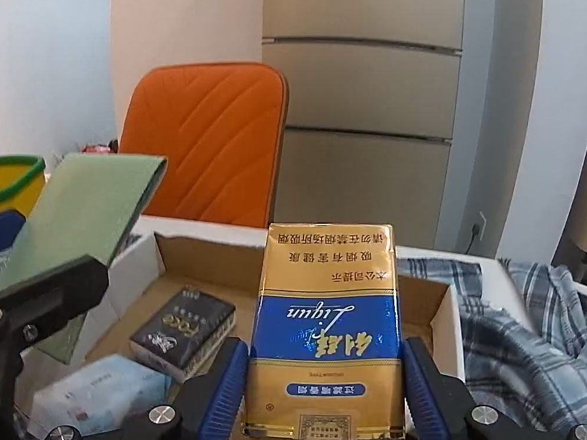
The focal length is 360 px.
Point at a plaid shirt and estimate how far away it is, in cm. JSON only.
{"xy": [560, 375], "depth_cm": 17.2}
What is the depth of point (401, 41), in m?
0.769
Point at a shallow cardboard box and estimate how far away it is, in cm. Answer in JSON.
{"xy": [157, 265], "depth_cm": 27.8}
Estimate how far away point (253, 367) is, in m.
0.117
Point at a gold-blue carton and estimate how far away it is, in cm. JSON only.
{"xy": [323, 373], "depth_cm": 11.3}
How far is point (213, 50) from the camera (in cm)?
126.9
